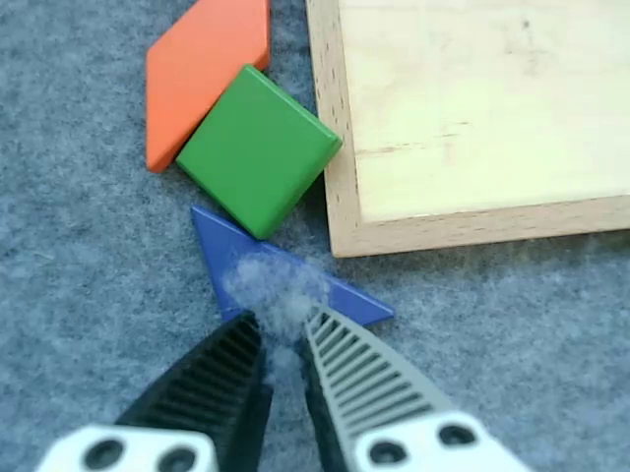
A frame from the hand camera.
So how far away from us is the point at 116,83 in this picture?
0.136 meters

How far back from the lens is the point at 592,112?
0.129 meters

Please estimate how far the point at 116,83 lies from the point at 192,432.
0.107 meters

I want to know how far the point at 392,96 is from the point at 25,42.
0.114 meters

